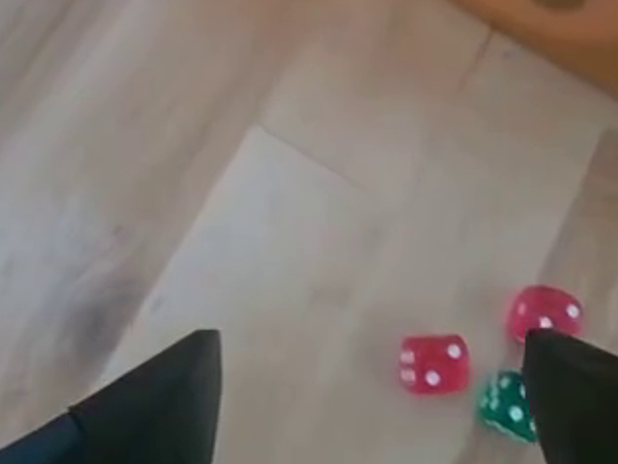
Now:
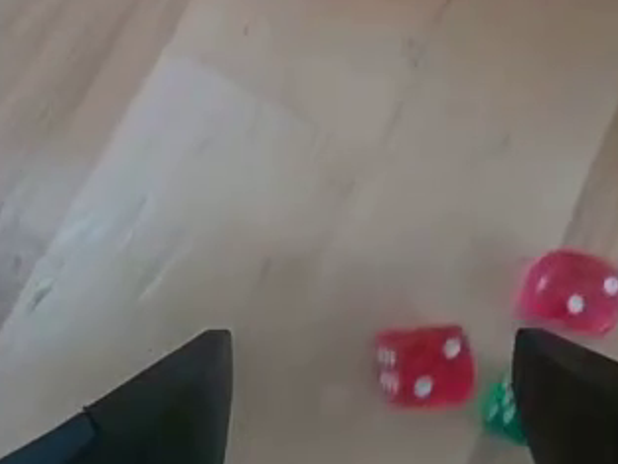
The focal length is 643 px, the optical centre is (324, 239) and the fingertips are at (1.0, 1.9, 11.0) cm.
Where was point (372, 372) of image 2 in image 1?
[394, 368]
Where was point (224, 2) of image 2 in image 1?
[296, 95]
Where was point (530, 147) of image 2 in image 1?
[514, 208]
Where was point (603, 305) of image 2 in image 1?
[566, 325]
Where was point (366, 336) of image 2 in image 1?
[390, 341]
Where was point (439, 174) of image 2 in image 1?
[445, 226]
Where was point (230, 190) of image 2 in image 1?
[294, 231]
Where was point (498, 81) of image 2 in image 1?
[491, 159]
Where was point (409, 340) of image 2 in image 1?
[423, 344]
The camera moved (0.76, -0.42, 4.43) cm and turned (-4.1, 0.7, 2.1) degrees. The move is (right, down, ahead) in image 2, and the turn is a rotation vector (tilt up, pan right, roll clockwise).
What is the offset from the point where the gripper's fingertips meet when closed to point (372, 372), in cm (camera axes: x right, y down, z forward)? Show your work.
Same point in image 1: (394, 368)
Lens distortion: small
Corrected for the turn = (394, 368) rotated by (4.1, -0.7, -2.1) degrees = (389, 318)
Shift in y = 318 - 372 = -54 px
Pixels from centre = 318 - 239 = 79 px
Depth = (focal length * move down - pixels from centre * move ahead) / shift = (643 * (-0.42) - 79 * 4.43) / (-54) = (-270.06 - 349.97) / (-54) = -620.03 / (-54) = 11.5 cm
Right of the camera = (x - centre x) * depth / focal length = (372 - 324) * 11.5 / 643 = 0.9 cm
Down from the camera = (y - centre y) * depth / focal length = (372 - 239) * 11.5 / 643 = 2.4 cm
Offset = (right, down, depth) - fingertips = (0.9, 2.4, 11.5) - (1.0, 1.9, 11.0) = (-0.1, 0.5, 0.5) cm
Between the fingers? yes
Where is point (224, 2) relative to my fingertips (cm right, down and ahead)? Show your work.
Same point in image 1: (296, 95)
Lens distortion: small
Corrected for the turn = (296, 95) rotated by (4.1, -0.7, -2.1) degrees = (281, 47)
Shift in x = 281 - 224 = 57 px
Pixels from centre = 281 - 324 = -43 px
Depth = (focal length * move right - pixels from centre * move ahead) / shift = (643 * 0.76 - (-43) * 4.43) / 57 = (488.68 - (-190.49)) / 57 = 679.17 / 57 = 11.9 cm
Right of the camera = (x - centre x) * depth / focal length = (224 - 324) * 11.9 / 643 = -1.9 cm
Down from the camera = (y - centre y) * depth / focal length = (2 - 239) * 11.9 / 643 = -4.4 cm
Offset = (right, down, depth) - fingertips = (-1.9, -4.4, 11.9) - (1.0, 1.9, 11.0) = (-2.9, -6.3, 0.9) cm
Between the fingers? no
